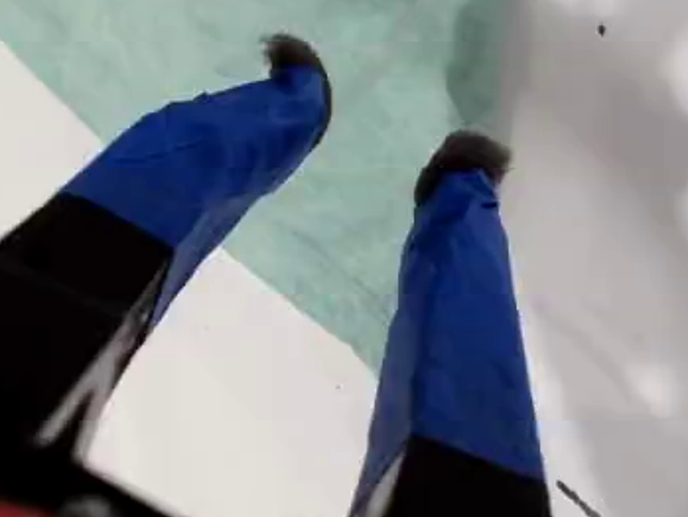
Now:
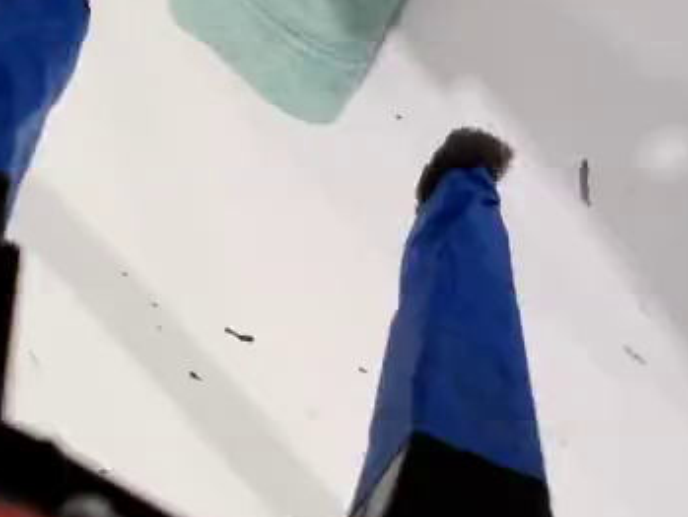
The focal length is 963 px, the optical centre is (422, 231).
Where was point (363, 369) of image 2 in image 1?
out of view
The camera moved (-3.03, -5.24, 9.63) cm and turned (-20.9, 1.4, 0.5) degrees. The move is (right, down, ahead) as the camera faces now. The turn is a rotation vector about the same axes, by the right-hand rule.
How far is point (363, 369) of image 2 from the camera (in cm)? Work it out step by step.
Same point in image 1: out of view, so can't triangulate
Depth ~ 26.2 cm
